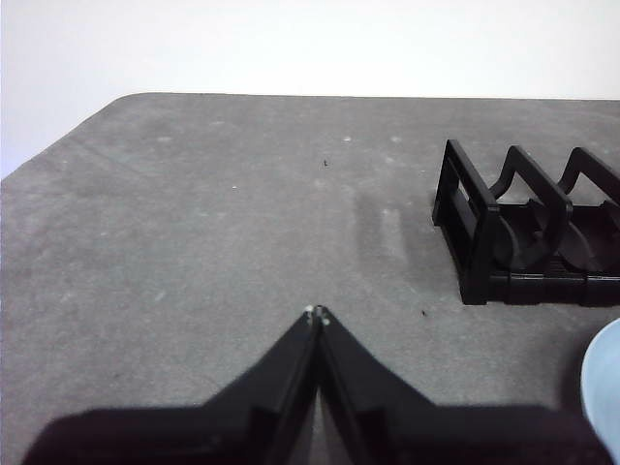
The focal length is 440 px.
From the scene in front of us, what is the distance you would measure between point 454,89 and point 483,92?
51 mm

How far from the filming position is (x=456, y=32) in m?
0.709

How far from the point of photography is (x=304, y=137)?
0.587 metres

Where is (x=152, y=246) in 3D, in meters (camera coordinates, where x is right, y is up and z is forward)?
(-0.137, -0.011, 0.366)

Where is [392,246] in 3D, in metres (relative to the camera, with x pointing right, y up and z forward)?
(0.064, -0.011, 0.374)

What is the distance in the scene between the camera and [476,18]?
0.699m

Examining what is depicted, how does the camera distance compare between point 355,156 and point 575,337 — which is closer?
point 575,337

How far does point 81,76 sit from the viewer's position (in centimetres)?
73.7

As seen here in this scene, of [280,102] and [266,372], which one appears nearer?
[266,372]

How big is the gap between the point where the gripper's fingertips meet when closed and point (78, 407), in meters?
0.180

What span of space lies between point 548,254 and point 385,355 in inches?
5.08

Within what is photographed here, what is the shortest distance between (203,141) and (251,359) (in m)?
0.368

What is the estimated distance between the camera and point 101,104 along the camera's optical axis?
29.99 inches

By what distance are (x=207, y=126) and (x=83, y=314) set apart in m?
0.375

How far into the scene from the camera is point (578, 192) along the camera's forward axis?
0.464 metres

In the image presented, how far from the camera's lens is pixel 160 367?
0.262 metres

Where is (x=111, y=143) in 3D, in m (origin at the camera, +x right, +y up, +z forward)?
(-0.256, 0.111, 0.551)

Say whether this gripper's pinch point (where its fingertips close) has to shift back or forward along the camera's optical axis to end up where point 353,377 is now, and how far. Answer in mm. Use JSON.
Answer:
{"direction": "back", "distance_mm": 45}

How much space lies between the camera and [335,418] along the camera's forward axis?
9.2cm

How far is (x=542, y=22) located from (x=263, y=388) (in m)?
0.805

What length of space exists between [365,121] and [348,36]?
16.9 centimetres

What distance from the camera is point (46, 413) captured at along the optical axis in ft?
0.773

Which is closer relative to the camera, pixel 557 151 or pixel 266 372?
pixel 266 372

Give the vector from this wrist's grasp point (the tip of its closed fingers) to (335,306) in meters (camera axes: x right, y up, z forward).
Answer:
(0.013, -0.025, 0.176)

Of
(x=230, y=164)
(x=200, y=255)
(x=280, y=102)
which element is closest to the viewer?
(x=200, y=255)

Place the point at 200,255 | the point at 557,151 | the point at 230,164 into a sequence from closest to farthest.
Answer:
the point at 200,255 → the point at 230,164 → the point at 557,151

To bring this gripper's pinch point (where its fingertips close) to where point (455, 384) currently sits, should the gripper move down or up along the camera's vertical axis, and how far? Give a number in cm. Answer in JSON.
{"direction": "down", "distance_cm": 6.1}
